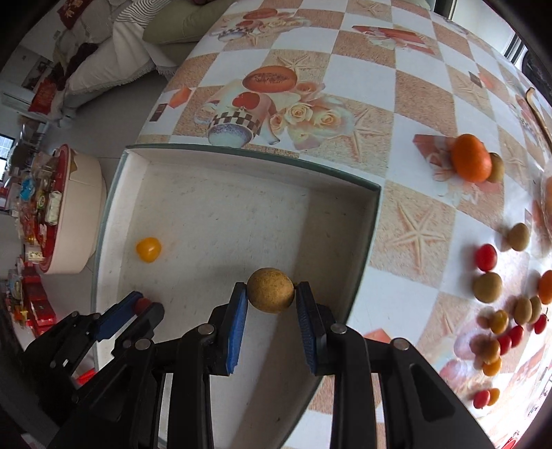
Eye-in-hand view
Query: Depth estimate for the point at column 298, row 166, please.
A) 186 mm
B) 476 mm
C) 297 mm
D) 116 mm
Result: D
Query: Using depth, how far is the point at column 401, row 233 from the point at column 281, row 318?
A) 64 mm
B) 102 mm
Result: B
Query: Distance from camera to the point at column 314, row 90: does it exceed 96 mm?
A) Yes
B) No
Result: A
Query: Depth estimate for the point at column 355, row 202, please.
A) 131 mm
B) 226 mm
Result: A
